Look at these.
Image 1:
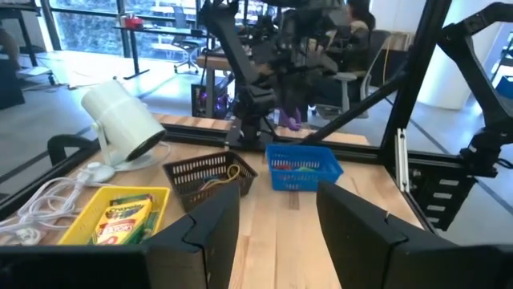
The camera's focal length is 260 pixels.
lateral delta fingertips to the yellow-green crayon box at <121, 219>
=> 21 cm to the left
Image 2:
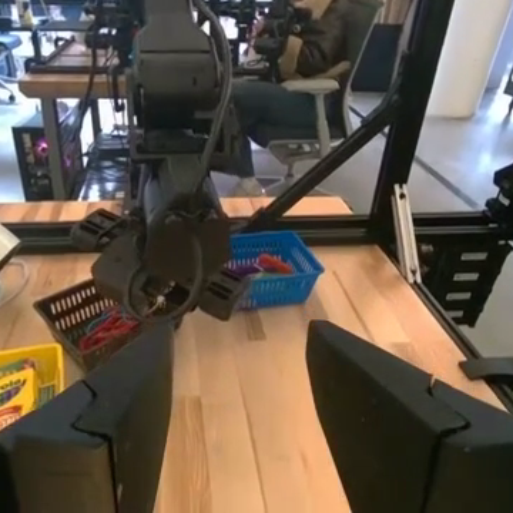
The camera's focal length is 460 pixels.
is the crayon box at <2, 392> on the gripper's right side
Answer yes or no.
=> no
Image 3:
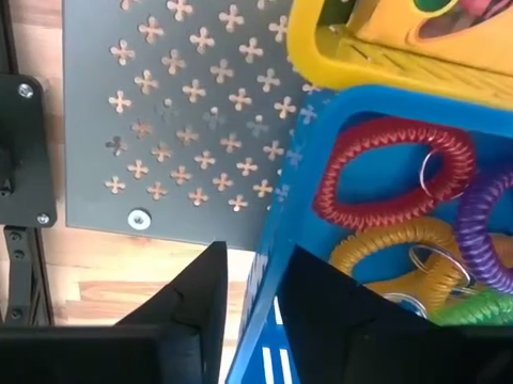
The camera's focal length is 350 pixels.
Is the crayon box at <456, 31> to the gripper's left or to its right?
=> right
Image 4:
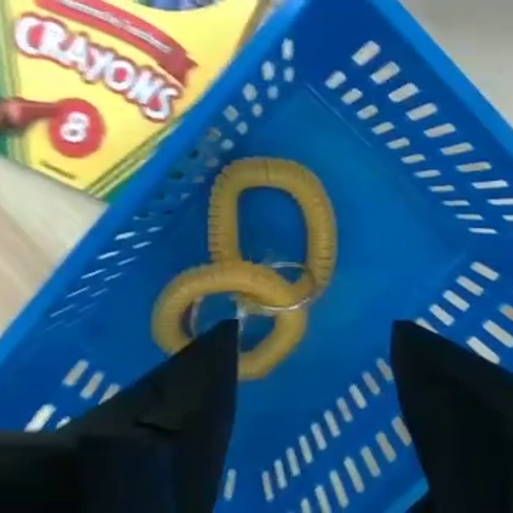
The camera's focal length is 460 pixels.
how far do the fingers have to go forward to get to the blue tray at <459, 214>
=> 6 cm
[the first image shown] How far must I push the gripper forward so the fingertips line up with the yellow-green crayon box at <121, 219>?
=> 23 cm
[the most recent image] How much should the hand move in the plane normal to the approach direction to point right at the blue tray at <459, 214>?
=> 5 cm to the right / 1 cm up
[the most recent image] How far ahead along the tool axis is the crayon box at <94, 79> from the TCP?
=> 6 cm
